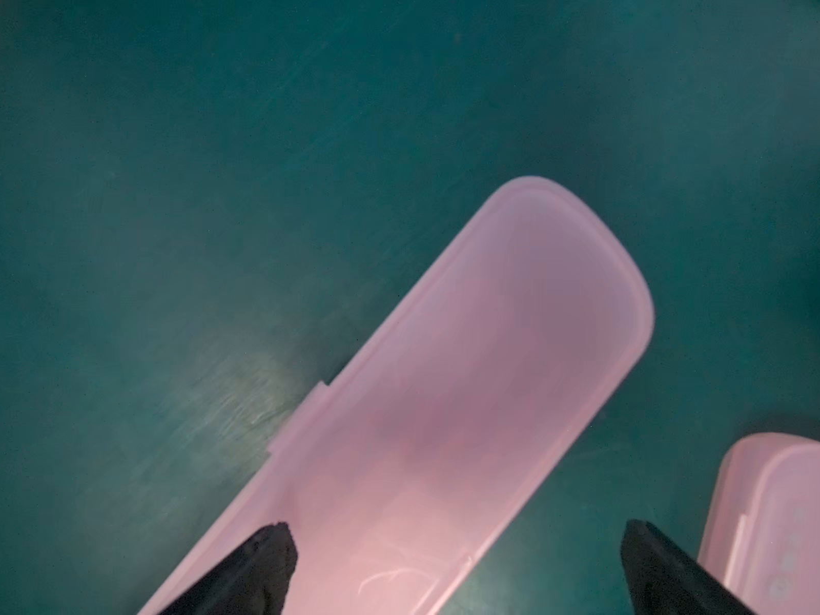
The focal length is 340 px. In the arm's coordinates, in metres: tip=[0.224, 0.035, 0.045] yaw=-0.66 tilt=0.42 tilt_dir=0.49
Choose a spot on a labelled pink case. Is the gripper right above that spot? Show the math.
Labelled pink case: at (415, 451)
Going straight down, the gripper lands at: (442, 473)
Gap right in the image ≈ -0.010 m
Gap up in the image ≈ 0.008 m
Image right, in the arm's axes = (cos(yaw), sin(yaw)) = (cos(-0.66), sin(-0.66)) = (0.790, -0.613)
Image up, in the arm's axes = (-sin(yaw), cos(yaw)) = (0.613, 0.790)
Move = gap right * image right + gap up * image up = -0.010 * (0.790, -0.613) + 0.008 * (0.613, 0.790) = (-0.003, 0.012) m
New position = tip + move = (0.224, 0.035) + (-0.003, 0.012) = (0.221, 0.047) m
Distance to move = sqrt((-0.003)^2 + 0.012^2) = 0.012 m
Lined up (within 0.02 m)? 0.012 < 0.02, so yes
